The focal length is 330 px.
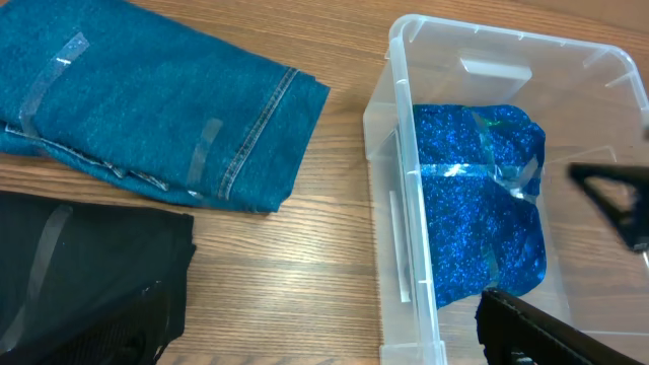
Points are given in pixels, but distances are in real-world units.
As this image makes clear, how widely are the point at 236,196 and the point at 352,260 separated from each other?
14.4cm

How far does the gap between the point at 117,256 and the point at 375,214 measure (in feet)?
0.83

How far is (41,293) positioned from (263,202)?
7.17 inches

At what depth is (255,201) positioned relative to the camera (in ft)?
0.97

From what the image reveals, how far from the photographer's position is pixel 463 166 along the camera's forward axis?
36.0 centimetres

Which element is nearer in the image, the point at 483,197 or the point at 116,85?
the point at 116,85

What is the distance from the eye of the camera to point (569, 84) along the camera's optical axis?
0.39 meters

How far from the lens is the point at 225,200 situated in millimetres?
306

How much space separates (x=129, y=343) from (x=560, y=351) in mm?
95

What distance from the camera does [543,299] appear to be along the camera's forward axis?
392mm

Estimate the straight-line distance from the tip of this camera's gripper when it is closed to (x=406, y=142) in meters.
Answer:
0.19

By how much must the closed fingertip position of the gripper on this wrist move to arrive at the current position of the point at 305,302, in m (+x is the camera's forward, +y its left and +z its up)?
(0.239, 0.019, -0.087)

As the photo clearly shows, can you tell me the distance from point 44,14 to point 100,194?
16.8 cm

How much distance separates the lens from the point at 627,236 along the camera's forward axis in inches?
9.48

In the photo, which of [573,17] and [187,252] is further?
[573,17]

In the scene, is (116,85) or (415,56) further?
(415,56)

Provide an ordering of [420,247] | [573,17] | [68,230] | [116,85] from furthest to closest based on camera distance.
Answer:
1. [573,17]
2. [116,85]
3. [68,230]
4. [420,247]

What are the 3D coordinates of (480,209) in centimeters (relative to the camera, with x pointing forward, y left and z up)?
(35.3, -16.6, -2.8)

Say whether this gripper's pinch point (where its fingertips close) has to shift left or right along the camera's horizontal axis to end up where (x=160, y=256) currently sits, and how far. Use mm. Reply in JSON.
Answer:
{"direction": "left", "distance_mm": 139}

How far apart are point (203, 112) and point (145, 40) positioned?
0.315 ft

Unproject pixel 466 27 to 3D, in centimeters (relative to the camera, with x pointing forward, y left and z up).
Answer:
(31.0, -13.4, 14.7)

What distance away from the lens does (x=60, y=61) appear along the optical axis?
11.31 inches

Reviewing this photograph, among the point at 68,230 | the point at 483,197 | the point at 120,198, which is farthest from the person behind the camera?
the point at 483,197

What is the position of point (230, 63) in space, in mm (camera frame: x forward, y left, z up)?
(340, 98, 124)

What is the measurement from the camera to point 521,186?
1.228 ft

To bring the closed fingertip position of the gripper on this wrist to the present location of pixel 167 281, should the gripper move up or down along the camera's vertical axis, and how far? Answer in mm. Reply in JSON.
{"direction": "down", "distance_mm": 48}

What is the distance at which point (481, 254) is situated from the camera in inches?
13.51
